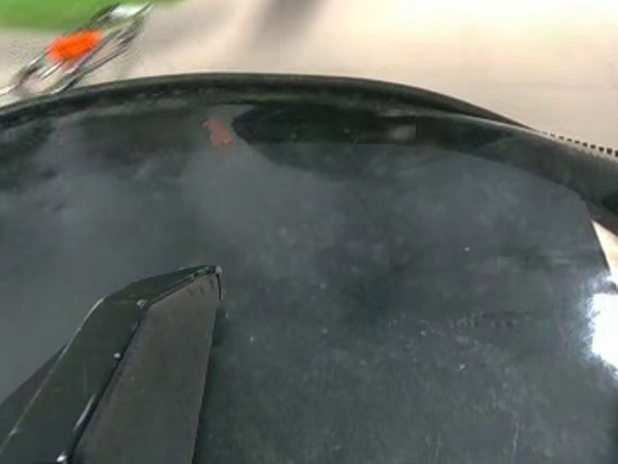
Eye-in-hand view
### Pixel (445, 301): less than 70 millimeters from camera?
Nope

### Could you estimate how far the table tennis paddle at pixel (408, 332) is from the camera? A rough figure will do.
105 millimeters

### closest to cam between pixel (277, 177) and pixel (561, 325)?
Pixel (561, 325)

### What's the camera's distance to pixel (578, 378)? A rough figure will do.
97 millimeters

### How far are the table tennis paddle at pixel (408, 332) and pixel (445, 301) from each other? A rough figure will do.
9 millimeters

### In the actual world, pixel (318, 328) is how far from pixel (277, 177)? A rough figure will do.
35 millimeters

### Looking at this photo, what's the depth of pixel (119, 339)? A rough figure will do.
74 millimeters

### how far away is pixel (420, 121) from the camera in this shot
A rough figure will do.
133 millimeters

